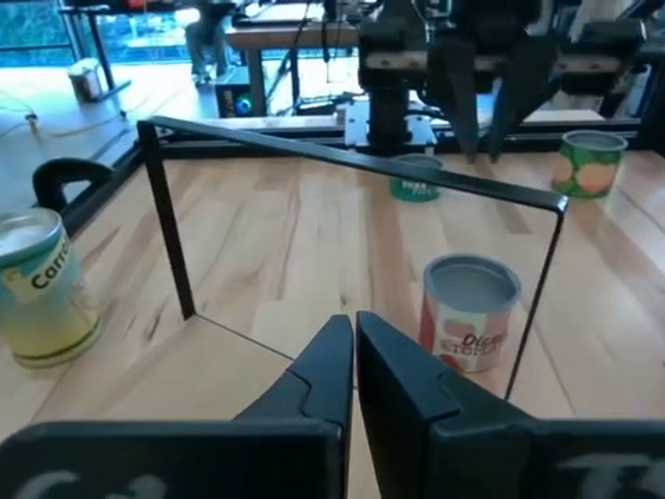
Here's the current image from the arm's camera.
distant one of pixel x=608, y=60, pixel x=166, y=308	pixel x=166, y=308
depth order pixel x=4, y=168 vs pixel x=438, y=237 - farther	pixel x=4, y=168
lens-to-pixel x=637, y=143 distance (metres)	0.646
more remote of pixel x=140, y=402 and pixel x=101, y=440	pixel x=140, y=402
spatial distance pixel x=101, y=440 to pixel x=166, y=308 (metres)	0.368
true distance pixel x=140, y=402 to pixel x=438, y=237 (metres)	0.324
